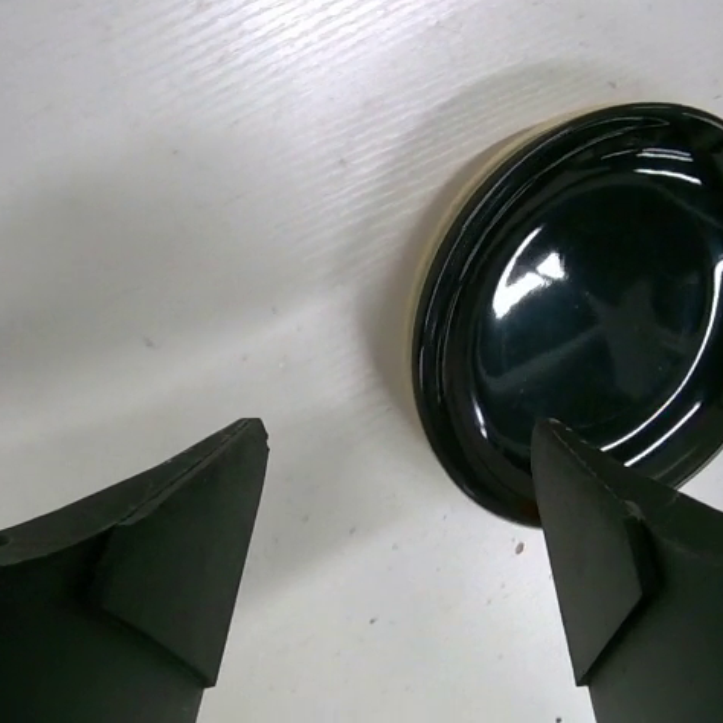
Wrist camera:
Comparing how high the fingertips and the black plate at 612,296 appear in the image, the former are lower.
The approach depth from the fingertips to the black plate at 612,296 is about 7 cm.
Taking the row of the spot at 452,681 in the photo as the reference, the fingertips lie above it.
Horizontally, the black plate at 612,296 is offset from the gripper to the right.
